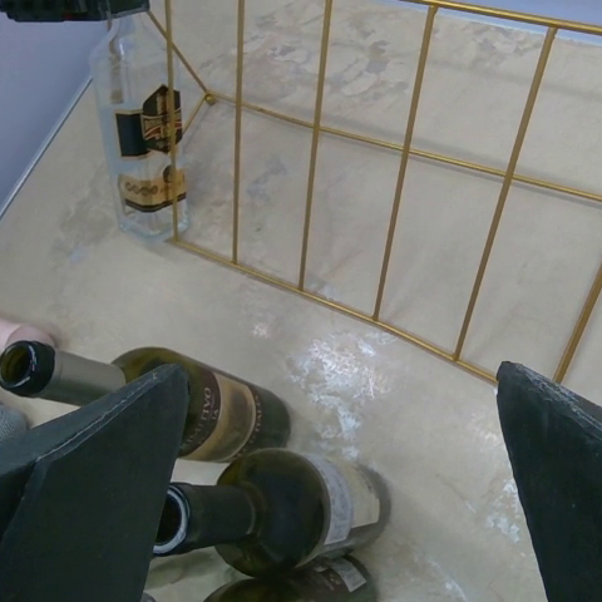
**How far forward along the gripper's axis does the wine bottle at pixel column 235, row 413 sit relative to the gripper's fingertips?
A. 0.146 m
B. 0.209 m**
A

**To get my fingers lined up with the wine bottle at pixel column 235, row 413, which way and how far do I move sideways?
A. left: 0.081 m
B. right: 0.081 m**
A

